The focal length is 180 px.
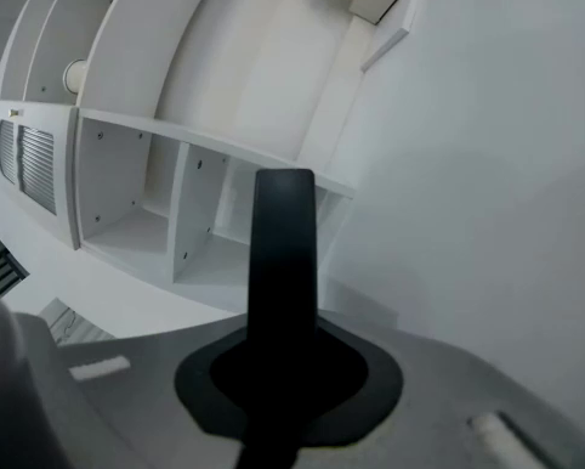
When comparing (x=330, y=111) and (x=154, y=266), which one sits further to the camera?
(x=330, y=111)

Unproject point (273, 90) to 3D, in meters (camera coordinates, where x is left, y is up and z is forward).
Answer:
(0.049, 0.355, 0.375)

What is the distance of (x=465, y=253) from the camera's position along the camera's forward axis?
8.8 centimetres

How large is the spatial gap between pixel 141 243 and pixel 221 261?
0.605 feet

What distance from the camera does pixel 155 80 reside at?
281 mm

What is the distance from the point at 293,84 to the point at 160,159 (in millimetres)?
394

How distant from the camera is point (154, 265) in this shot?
12.18 inches

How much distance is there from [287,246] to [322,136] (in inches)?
16.17

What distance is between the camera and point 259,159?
22.4 centimetres

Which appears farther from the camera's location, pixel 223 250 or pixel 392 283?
pixel 223 250

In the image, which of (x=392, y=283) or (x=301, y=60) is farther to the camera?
(x=301, y=60)

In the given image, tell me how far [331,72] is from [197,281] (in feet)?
1.835

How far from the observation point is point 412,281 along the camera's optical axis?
128 mm

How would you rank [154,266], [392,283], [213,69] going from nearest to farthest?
1. [392,283]
2. [154,266]
3. [213,69]

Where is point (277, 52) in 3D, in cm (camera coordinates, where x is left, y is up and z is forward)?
(4.1, 44.7, 33.0)

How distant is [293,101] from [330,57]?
151 millimetres

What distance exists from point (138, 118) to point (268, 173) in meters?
0.292

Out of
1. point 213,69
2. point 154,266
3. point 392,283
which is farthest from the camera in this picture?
point 213,69

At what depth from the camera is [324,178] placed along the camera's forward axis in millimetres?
231

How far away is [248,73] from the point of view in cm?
35.5

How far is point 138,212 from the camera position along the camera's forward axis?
0.411 meters

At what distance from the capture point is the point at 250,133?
424mm

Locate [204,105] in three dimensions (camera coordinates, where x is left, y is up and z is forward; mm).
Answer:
(237, 338, 391)
